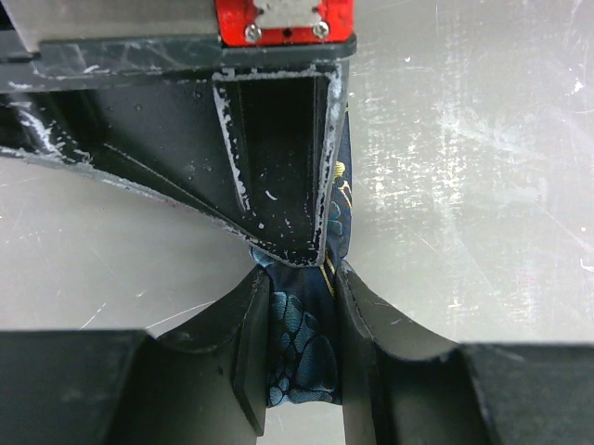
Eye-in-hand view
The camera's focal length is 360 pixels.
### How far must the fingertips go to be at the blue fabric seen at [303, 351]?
approx 3.9 centimeters

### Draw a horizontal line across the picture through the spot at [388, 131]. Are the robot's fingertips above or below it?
below

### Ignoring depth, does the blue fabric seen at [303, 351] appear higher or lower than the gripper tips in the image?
lower

